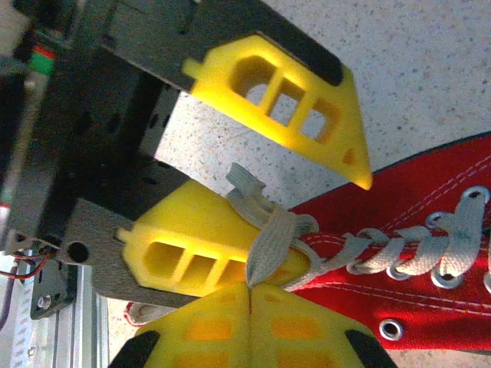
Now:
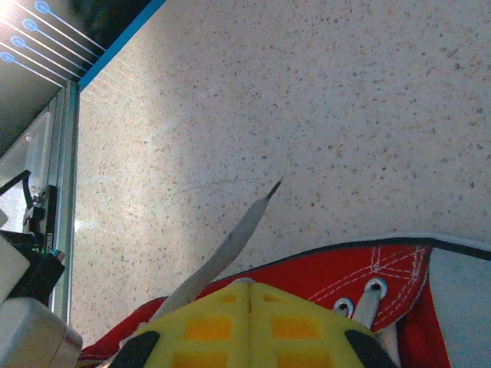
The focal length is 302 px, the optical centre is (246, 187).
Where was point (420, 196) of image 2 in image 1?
out of view
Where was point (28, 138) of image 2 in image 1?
hidden
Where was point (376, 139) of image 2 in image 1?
[471, 56]
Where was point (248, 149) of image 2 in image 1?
hidden
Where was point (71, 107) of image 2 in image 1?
hidden
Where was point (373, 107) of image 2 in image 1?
[464, 25]
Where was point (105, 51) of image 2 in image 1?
hidden
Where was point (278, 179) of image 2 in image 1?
hidden
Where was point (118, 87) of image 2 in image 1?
hidden
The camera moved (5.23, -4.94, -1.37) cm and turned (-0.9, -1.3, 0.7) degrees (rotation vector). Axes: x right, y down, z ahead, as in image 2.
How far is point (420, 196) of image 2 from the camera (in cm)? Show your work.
Same point in image 1: out of view, so can't triangulate
Depth by eye ≈ 15.3 cm
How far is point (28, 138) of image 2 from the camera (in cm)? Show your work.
Same point in image 1: hidden, so can't triangulate
Depth by eye ≈ 55.9 cm
